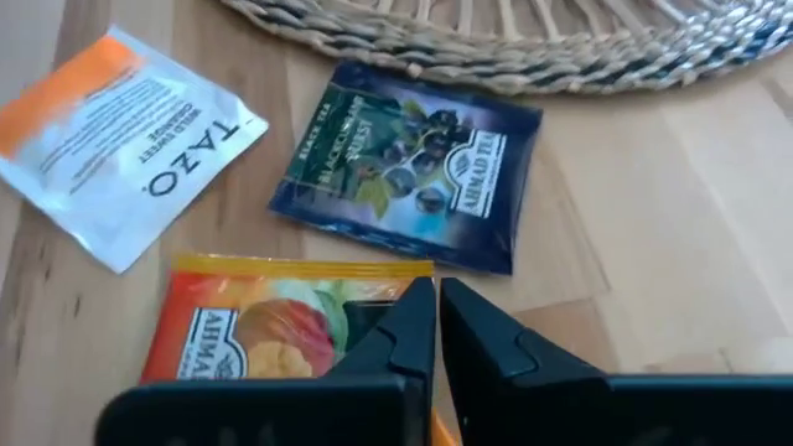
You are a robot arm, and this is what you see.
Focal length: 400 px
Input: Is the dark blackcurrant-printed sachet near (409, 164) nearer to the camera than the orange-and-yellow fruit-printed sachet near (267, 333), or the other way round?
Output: The orange-and-yellow fruit-printed sachet.
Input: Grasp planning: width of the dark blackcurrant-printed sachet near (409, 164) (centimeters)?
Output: About 7.5 cm.
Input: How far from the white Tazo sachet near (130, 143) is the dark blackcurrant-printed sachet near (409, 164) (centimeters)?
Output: About 9.3 cm.
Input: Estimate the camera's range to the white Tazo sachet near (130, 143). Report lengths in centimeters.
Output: About 13.3 cm.
